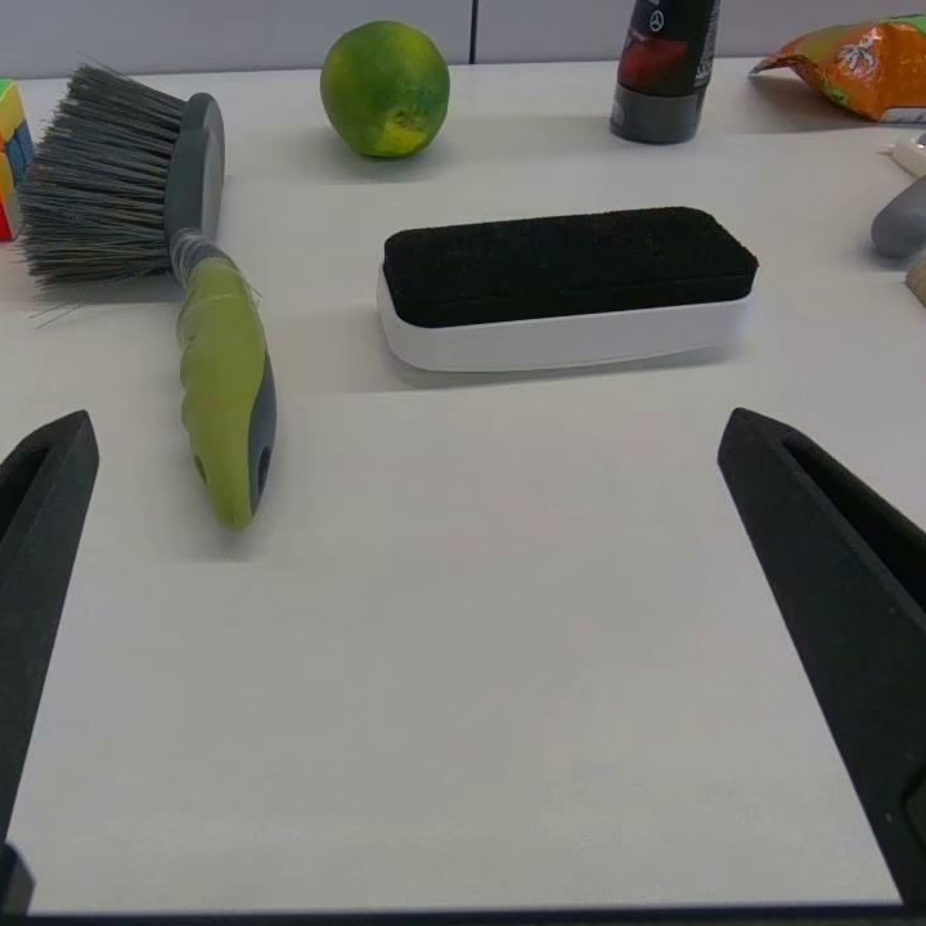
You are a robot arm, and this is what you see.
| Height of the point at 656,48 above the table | 1.9 inches. |
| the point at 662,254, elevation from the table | 1.2 inches. |
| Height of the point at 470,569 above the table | 0.0 inches. |
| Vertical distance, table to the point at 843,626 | 3.8 inches. |
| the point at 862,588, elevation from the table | 4.0 inches. |
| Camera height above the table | 6.7 inches. |
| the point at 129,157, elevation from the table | 1.7 inches. |
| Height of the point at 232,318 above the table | 1.2 inches. |
